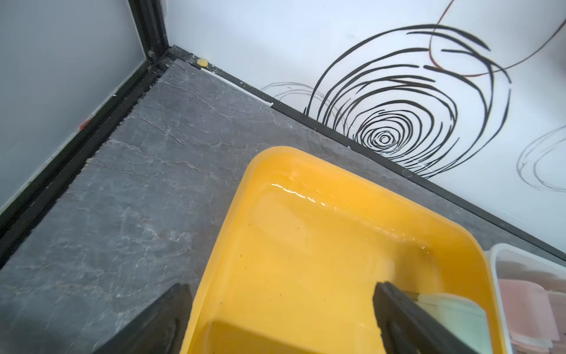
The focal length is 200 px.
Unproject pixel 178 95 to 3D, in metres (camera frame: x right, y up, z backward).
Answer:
(-0.153, 0.116, -0.293)

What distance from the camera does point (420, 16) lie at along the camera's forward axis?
23.5cm

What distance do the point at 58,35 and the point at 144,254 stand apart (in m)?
0.242

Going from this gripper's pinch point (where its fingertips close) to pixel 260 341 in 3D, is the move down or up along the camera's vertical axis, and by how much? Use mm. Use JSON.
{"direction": "down", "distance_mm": 117}

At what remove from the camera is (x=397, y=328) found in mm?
81

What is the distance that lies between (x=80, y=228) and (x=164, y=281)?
3.95 inches

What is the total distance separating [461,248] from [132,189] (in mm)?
450

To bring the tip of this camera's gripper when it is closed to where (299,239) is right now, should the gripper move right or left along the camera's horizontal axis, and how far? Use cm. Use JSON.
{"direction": "right", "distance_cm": 2.5}

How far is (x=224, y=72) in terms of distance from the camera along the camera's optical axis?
36.1cm

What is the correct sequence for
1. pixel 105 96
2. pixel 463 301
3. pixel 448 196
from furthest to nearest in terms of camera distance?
pixel 448 196 → pixel 105 96 → pixel 463 301

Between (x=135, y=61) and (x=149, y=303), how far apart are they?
347 mm

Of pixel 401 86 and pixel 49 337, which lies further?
pixel 401 86

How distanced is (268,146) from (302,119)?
10.6cm

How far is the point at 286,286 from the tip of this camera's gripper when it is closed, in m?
0.167

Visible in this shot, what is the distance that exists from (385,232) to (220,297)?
259mm

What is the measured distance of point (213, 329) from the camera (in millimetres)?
208

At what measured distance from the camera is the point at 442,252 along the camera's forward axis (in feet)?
1.014

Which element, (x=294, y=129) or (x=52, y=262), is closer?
(x=52, y=262)

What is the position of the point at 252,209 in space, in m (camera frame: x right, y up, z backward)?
(-0.038, -0.039, -0.263)

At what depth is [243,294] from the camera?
228mm

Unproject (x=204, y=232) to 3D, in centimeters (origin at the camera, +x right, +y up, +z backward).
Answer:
(-9.3, -6.2, -24.0)

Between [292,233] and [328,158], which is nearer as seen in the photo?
[292,233]

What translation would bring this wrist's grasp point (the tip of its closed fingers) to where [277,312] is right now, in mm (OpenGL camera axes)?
(-4, -97, -137)

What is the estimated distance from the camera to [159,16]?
30.2 cm

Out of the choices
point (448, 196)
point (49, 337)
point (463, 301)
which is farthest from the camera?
point (448, 196)

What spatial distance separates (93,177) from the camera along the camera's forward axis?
225 millimetres

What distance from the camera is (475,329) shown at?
206mm
